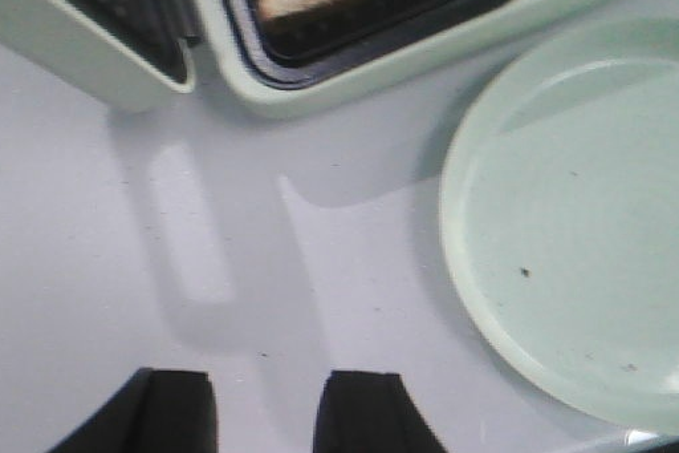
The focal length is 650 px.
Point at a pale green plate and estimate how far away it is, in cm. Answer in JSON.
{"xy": [565, 197], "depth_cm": 31.7}
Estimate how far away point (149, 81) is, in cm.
24.9
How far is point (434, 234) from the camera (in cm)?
33.2
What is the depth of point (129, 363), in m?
0.355
